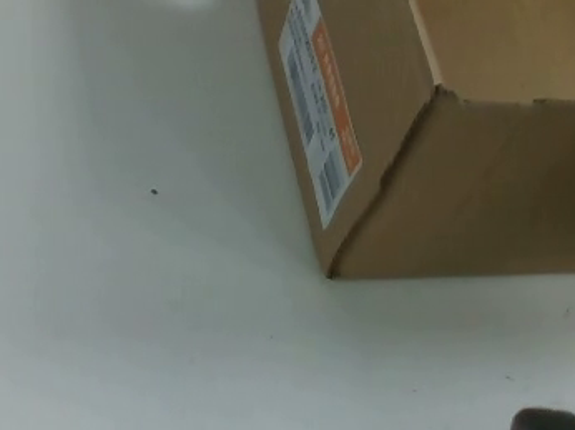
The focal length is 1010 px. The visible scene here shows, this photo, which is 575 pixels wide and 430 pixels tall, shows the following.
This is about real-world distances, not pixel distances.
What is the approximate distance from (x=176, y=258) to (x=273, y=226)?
0.160 feet

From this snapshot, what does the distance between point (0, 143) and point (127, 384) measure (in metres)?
0.125

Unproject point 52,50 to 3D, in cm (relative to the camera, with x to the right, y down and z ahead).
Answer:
(-11.0, -7.7, 47.3)

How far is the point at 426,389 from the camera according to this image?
42.5 cm

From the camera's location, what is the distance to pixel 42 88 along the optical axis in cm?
45.9

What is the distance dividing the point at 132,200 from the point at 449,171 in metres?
0.139

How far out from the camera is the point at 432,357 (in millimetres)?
435

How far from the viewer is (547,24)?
57.3 centimetres

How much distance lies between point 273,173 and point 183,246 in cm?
6.2

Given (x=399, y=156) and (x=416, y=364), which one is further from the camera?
(x=416, y=364)

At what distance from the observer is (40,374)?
1.256 feet

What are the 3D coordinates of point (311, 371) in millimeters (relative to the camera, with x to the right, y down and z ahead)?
(10, 65, 415)

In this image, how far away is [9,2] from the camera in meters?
0.483

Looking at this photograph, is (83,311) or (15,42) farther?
(15,42)

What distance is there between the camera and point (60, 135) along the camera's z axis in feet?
1.470

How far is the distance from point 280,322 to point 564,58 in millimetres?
239

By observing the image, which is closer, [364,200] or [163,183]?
[364,200]

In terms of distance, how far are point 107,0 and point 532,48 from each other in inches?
8.92

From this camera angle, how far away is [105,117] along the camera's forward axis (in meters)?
0.460

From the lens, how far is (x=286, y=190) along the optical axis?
0.464 metres

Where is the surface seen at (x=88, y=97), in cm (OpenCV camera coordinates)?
(-9.1, -5.5, 46.4)
